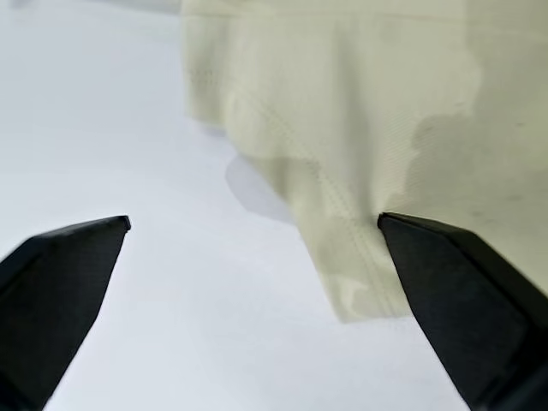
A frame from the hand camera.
The spot at pixel <468, 249> or the spot at pixel <211, 326>, which one's closer?
The spot at pixel <468, 249>

How distant is the spot at pixel <259, 293> from the spot at pixel <48, 327>?
Approx. 9.8 centimeters

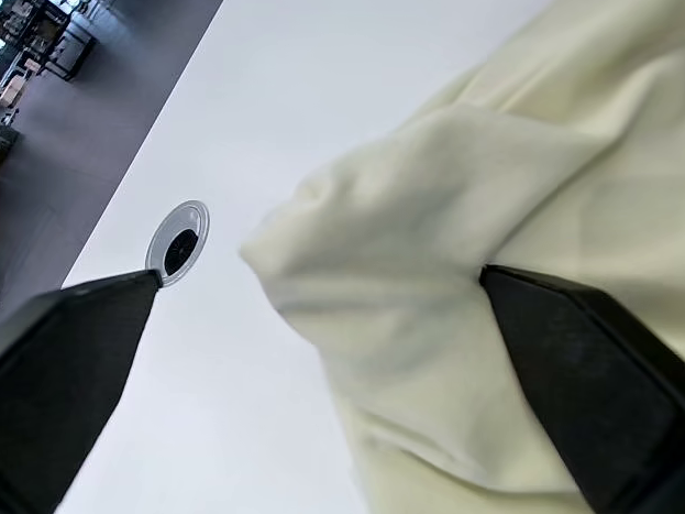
The spot at pixel <183, 251> or the spot at pixel <83, 337>, which one's closer?
The spot at pixel <83, 337>

How distant is the spot at pixel <595, 209> from the spot at pixel <487, 331>?
Approx. 5.0 centimeters

